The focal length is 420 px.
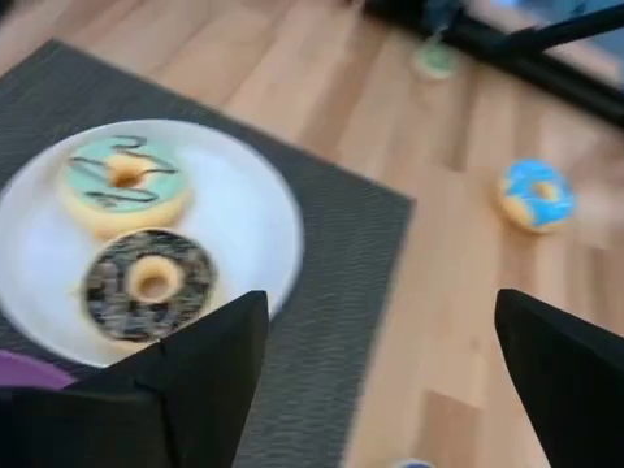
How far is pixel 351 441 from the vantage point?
275mm

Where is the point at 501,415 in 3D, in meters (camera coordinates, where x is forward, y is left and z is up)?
(0.307, -0.144, -0.138)

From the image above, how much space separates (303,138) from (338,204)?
0.079m

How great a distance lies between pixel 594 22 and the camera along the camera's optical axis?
474 millimetres

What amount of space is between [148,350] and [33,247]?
25.9cm

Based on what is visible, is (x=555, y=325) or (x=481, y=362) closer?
(x=555, y=325)

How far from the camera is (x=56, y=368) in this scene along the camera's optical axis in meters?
0.239

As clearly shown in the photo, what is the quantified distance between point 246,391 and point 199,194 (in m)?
0.268

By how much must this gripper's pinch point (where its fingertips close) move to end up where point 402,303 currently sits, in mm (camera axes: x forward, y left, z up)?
(229, -55, -36)

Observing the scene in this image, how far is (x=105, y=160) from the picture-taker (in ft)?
1.005

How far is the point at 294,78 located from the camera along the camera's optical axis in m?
0.447

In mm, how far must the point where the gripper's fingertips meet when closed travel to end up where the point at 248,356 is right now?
37

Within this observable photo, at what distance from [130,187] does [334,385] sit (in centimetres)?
19.6

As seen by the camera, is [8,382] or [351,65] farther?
[351,65]

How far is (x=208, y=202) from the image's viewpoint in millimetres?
339

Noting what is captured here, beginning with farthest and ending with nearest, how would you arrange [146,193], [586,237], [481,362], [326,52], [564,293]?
[326,52] > [586,237] > [564,293] > [481,362] > [146,193]

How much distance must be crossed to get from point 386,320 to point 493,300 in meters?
0.107

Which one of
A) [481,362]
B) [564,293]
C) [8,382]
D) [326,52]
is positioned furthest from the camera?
[326,52]

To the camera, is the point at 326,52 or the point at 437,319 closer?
the point at 437,319

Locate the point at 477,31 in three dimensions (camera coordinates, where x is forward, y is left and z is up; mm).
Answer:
(551, -224, 273)

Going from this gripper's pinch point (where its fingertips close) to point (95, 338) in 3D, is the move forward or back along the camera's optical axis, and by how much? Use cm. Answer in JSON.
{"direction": "forward", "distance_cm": 14.7}

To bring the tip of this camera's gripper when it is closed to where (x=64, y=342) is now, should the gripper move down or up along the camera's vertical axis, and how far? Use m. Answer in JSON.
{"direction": "down", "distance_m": 0.042}

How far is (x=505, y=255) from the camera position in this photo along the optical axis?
0.390m

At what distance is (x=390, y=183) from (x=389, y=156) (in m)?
0.035

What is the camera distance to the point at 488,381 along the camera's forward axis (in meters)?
0.319

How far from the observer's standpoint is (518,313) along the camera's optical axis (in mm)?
90

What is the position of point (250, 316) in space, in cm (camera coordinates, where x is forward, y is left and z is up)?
(9.2, 1.3, -1.8)
